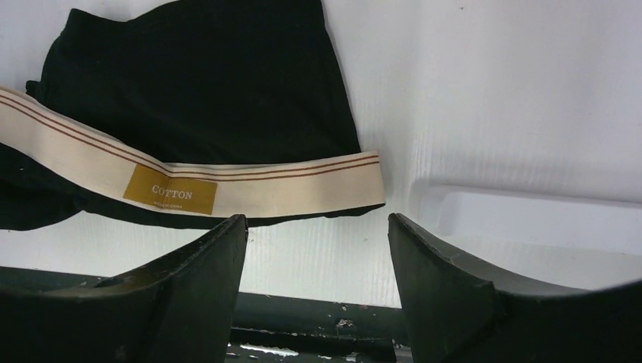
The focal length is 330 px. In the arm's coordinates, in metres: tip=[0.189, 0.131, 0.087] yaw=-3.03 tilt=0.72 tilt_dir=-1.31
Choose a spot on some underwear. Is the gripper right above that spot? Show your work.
Underwear: pixel (179, 128)
Spot straight below the gripper: (330, 190)
Offset right in the picture ≈ -0.107 m
Offset up in the picture ≈ 0.039 m
Picture right, in the arm's axes = (cos(yaw), sin(yaw)) = (cos(-3.03), sin(-3.03)) = (-0.994, -0.111)
Picture up, in the arm's axes = (-sin(yaw), cos(yaw)) = (0.111, -0.994)
Move = offset right · picture right + offset up · picture up = -0.107 · (-0.994, -0.111) + 0.039 · (0.111, -0.994) = (0.111, -0.027) m
Target = tip + move = (0.189, 0.131) + (0.111, -0.027) = (0.300, 0.104) m
Distance to move = √(0.111² + (-0.027)²) = 0.114 m
Lined up (within 0.02 m)? 0.114 ≥ 0.02, so no
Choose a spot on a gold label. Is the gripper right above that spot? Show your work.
Gold label: pixel (159, 190)
Spot straight below the gripper: (330, 190)
Offset right in the picture ≈ -0.113 m
Offset up in the picture ≈ -0.001 m
Picture right, in the arm's axes = (cos(yaw), sin(yaw)) = (cos(-3.03), sin(-3.03)) = (-0.994, -0.111)
Picture up, in the arm's axes = (-sin(yaw), cos(yaw)) = (0.111, -0.994)
Move = offset right · picture right + offset up · picture up = -0.113 · (-0.994, -0.111) + (-0.001) · (0.111, -0.994) = (0.112, 0.014) m
Target = tip + move = (0.189, 0.131) + (0.112, 0.014) = (0.301, 0.145) m
Distance to move = √(0.112² + 0.014²) = 0.113 m
Lined up (within 0.02 m)? 0.113 ≥ 0.02, so no
